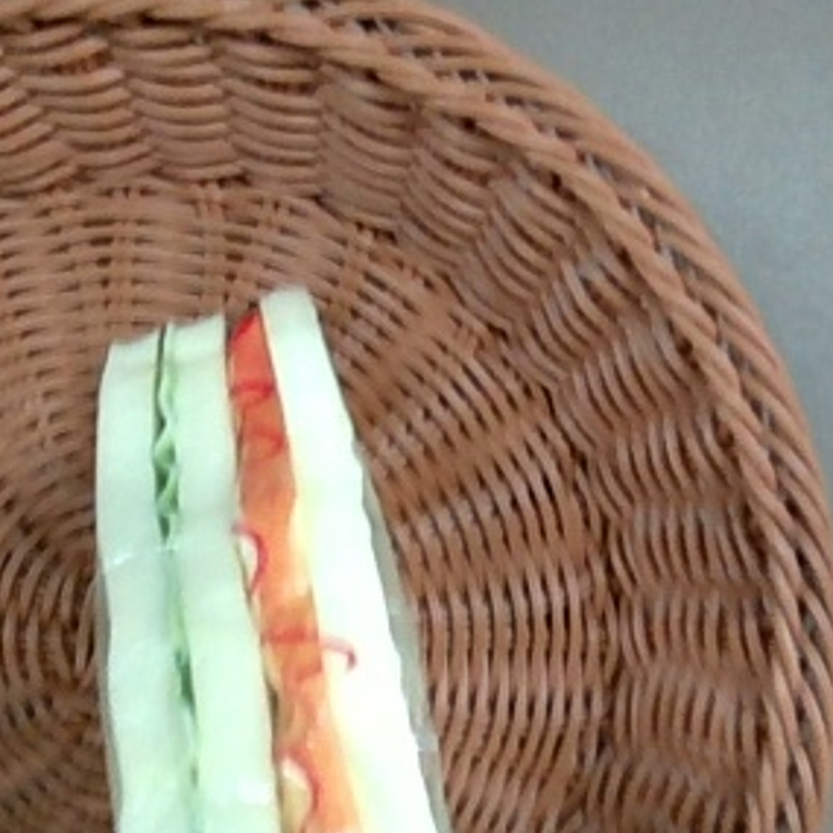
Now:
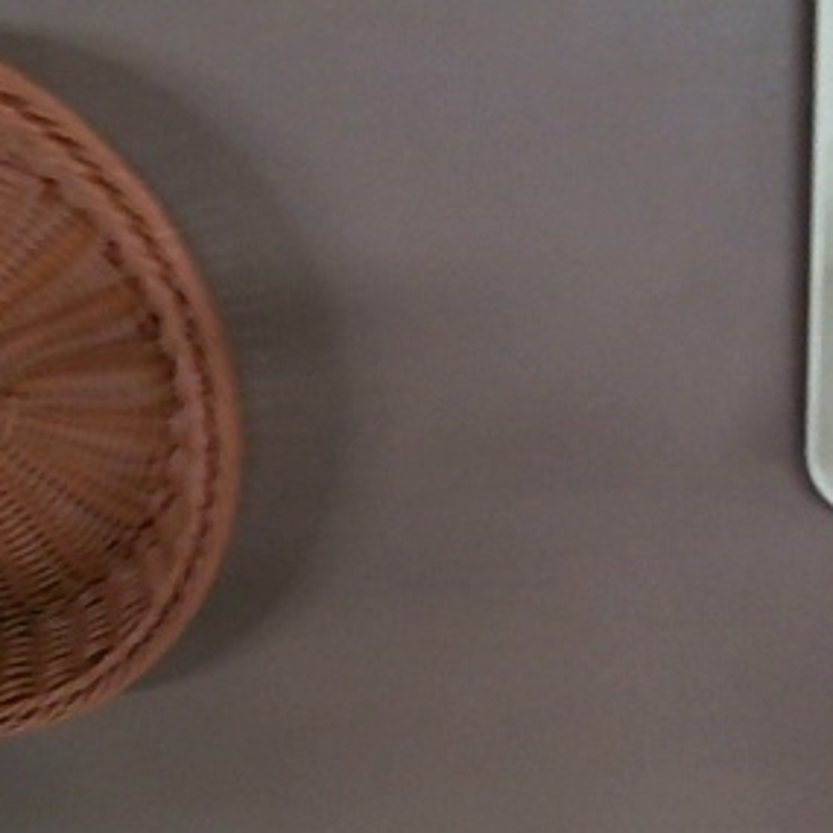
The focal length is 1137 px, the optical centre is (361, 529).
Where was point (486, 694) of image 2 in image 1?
out of view
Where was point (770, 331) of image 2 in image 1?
out of view
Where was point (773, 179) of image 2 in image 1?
out of view
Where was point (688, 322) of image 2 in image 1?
out of view
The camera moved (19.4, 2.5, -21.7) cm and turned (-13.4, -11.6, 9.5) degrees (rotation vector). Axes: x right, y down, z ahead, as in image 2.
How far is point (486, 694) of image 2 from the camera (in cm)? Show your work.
In image 1: out of view, so can't triangulate
Depth ~ 52.4 cm
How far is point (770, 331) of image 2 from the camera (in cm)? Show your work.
In image 1: out of view, so can't triangulate
Depth ~ 45.0 cm
